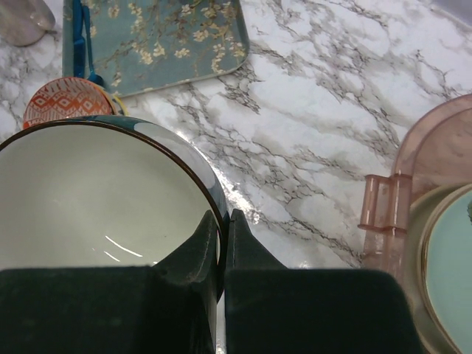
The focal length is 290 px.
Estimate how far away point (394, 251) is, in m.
0.21
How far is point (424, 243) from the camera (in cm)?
28.4
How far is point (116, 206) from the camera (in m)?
0.16
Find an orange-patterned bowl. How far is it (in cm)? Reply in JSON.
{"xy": [66, 97], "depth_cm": 38.0}
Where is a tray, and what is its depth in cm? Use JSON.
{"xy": [153, 44], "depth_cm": 48.2}
